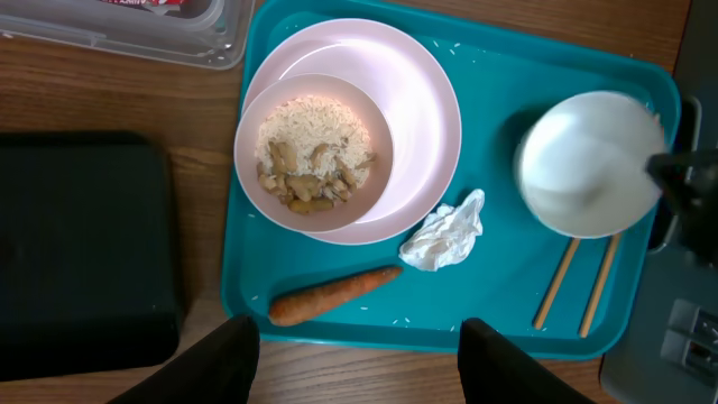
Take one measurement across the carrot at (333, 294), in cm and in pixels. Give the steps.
Physical size ≈ 12.3 cm
Opposite edges: (270, 316), (400, 273)
Size in the image = √((400 - 270)² + (316 - 273)²) = 137 px
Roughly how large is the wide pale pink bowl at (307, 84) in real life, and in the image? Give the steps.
Physical size ≈ 12.1 cm
Opposite edges: (235, 153), (393, 153)
Size in the image = 393 - 235 = 158 px
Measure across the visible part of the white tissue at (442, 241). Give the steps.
Physical size ≈ 9.0 cm
Opposite edges: (419, 268), (484, 194)
Size in the image = √((484 - 419)² + (268 - 194)²) = 98 px
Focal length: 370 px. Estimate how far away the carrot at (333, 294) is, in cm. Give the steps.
Distance = focal length · physical size / size in the image = 370 · 12.3 / 137 = 33.2 cm
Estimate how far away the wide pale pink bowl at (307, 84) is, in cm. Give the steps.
Distance = focal length · physical size / size in the image = 370 · 12.1 / 158 = 28.3 cm
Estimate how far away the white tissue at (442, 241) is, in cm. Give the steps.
Distance = focal length · physical size / size in the image = 370 · 9.0 / 98 = 34.0 cm
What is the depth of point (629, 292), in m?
0.38
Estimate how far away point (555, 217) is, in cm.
32.8
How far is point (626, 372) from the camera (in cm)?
38.3
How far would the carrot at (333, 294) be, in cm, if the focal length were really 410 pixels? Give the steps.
Distance = focal length · physical size / size in the image = 410 · 12.3 / 137 = 36.8 cm
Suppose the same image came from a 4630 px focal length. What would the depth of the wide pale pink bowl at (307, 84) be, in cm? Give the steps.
Distance = focal length · physical size / size in the image = 4630 · 12.1 / 158 = 354.6 cm
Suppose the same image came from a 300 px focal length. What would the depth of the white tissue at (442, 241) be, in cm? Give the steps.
Distance = focal length · physical size / size in the image = 300 · 9.0 / 98 = 27.6 cm
